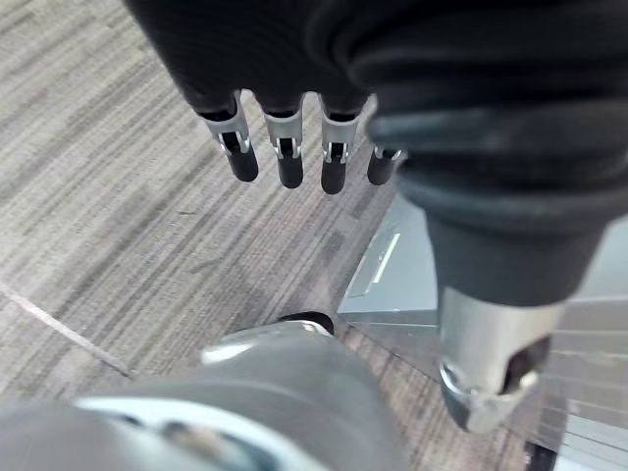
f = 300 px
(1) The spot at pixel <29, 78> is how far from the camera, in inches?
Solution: 19.8 in
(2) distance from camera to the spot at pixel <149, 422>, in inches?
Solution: 5.1 in
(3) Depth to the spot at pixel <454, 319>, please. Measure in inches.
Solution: 2.8 in
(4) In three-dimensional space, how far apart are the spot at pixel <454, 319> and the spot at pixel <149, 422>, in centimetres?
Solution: 13.7 cm
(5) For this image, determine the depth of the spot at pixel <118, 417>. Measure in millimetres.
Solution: 133 mm
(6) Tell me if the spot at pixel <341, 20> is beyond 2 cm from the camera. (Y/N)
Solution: Y
